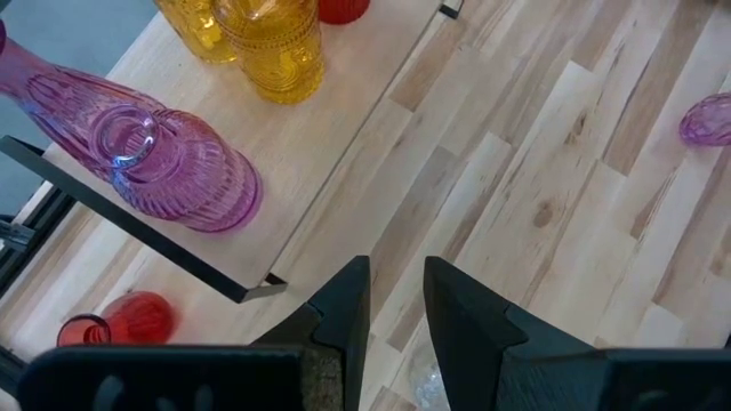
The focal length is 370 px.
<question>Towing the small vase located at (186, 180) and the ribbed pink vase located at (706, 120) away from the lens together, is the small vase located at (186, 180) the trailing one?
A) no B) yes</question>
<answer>B) yes</answer>
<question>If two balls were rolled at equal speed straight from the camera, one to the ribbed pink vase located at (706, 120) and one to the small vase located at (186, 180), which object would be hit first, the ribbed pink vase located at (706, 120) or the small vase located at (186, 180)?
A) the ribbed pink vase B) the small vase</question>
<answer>B) the small vase</answer>
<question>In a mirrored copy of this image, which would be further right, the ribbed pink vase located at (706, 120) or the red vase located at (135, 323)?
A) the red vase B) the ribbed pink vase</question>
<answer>A) the red vase</answer>
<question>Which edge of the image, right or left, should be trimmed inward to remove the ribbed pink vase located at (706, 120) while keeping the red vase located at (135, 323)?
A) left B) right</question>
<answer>B) right</answer>
